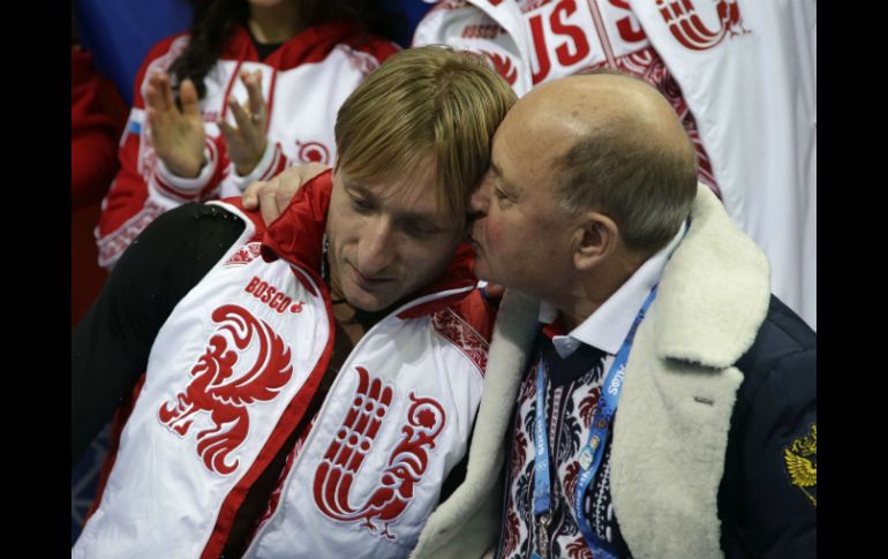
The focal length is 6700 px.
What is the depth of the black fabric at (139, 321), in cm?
655.6
